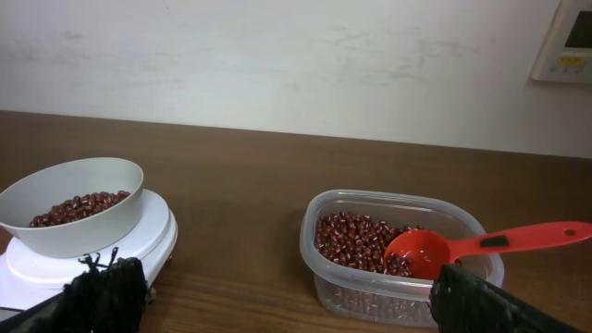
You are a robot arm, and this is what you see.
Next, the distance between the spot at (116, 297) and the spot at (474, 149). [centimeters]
About 66.0 centimeters
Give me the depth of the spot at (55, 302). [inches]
About 2.5 inches
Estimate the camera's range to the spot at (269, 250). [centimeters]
About 34.0 centimeters
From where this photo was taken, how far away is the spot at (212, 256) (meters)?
About 0.327 meters
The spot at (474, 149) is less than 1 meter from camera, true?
Yes
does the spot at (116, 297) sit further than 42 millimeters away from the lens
Yes
